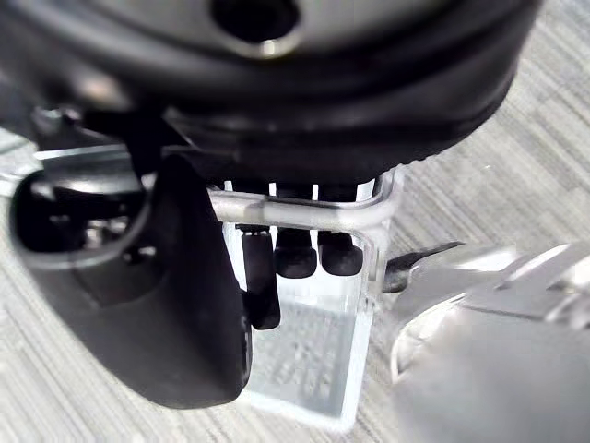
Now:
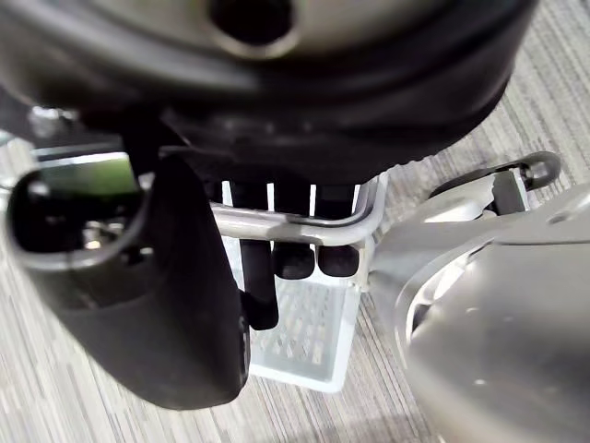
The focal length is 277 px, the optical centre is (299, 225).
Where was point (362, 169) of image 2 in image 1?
on the gripper
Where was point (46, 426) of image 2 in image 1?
out of view
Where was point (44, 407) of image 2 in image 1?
out of view
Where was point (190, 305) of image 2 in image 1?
on the gripper
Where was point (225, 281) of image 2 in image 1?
on the gripper
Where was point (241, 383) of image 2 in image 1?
on the gripper
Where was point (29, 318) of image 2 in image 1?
out of view
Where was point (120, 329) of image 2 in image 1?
on the gripper
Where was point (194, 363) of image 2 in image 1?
on the gripper
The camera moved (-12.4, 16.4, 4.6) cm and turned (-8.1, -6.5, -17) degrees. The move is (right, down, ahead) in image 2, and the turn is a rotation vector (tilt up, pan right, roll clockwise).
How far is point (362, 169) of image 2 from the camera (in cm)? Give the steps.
Same point in image 1: it moves with the camera, so can't triangulate
Depth by eye ≈ 7.1 cm
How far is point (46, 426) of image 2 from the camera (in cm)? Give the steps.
Same point in image 1: out of view, so can't triangulate
Depth by eye ≈ 82.1 cm
